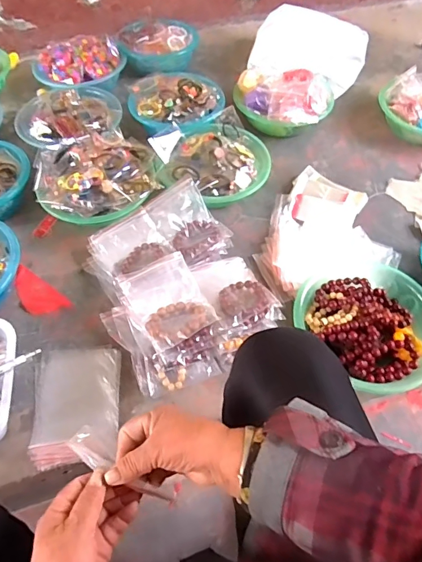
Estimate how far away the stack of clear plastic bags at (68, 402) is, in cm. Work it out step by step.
Opposite edges: (75, 349), (75, 463)
Real size ≈ 18.4 cm
Size in pixels = 463 - 349 = 114 px
Focal length ≈ 430 px
Distance from the camera = focal length × real size / size in pixels = 430 × 18.4 / 114 = 69.4 cm
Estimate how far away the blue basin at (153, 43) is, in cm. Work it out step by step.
Opposite edges: (118, 44), (198, 44)
Real size ≈ 22.6 cm
Size in pixels = 198 - 118 = 80 px
Distance from the camera = focal length × real size / size in pixels = 430 × 22.6 / 80 = 121.5 cm
